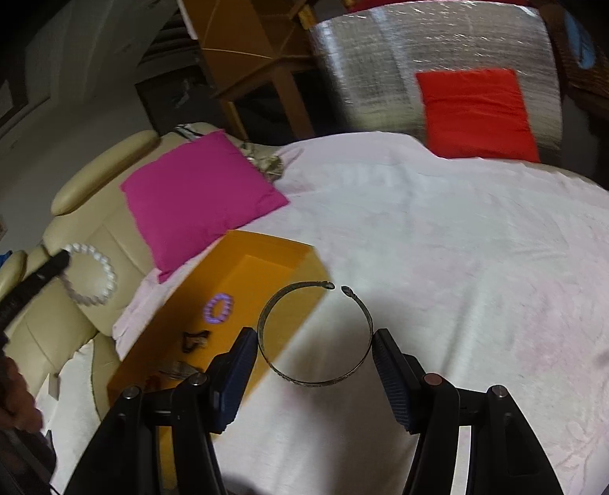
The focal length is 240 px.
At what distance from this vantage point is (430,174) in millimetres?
476

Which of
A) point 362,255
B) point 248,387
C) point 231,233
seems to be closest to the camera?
point 248,387

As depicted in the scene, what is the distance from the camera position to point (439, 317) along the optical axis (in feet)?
0.70

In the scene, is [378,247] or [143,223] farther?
[143,223]

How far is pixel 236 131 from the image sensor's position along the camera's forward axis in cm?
107.5

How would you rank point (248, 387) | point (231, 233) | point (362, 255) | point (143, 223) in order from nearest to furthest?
1. point (248, 387)
2. point (362, 255)
3. point (231, 233)
4. point (143, 223)

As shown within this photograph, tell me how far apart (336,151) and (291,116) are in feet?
1.29

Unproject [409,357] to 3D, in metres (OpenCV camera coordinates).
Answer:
(0.044, 0.045, 0.086)

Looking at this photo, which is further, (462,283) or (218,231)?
(218,231)

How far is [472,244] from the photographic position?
26.9cm

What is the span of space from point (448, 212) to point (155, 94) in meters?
5.04

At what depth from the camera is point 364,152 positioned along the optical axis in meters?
0.61

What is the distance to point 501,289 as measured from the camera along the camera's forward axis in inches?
7.86

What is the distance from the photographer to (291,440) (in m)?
0.17

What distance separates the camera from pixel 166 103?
3425mm

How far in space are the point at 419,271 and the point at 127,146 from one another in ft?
3.29

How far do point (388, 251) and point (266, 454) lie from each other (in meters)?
0.29

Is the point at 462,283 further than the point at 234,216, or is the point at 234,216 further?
the point at 234,216

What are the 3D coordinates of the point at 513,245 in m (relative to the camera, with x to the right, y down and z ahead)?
(0.280, -0.011, 0.235)

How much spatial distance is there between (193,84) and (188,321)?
188.84 inches

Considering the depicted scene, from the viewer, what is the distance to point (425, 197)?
1.328 feet

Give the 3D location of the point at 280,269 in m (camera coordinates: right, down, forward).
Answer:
(-0.036, 0.033, 0.361)

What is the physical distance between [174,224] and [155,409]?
0.56 m
